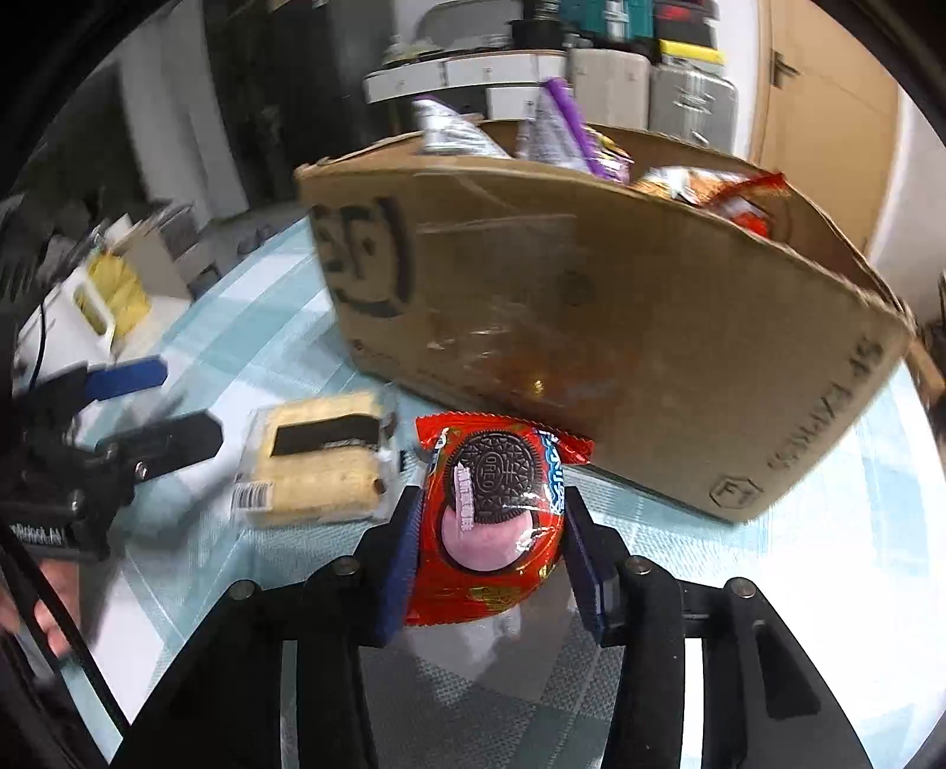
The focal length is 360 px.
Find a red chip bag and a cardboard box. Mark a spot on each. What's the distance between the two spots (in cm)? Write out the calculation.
Red chip bag: at (494, 490), depth ≈ 10.1 cm
Cardboard box: at (714, 359), depth ≈ 6.6 cm
Difference in the image plane ≈ 5.7 cm
Depth difference = 10.1 - 6.6 = 3.5 cm
Distance = sqrt(difference in the image plane^2 + depth difference^2) = sqrt(5.7^2 + 3.5^2) = 6.7 cm
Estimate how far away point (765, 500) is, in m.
0.085
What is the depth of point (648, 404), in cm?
8.6
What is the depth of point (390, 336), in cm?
12.7
